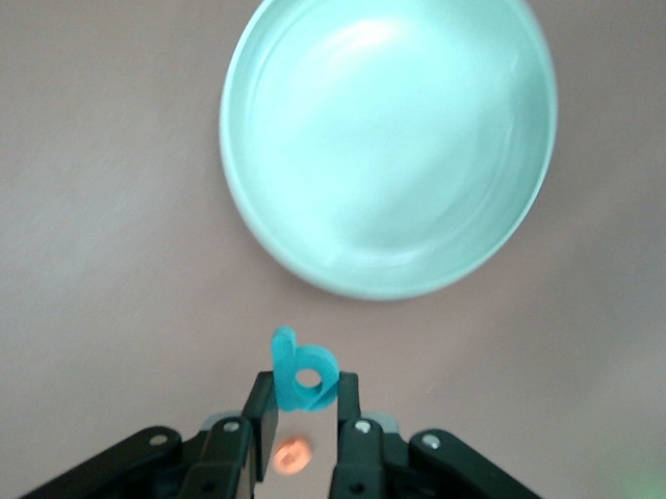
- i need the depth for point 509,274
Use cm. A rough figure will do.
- about 29 centimetres
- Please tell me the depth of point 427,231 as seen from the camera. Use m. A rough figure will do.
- about 0.27 metres
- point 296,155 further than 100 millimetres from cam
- yes
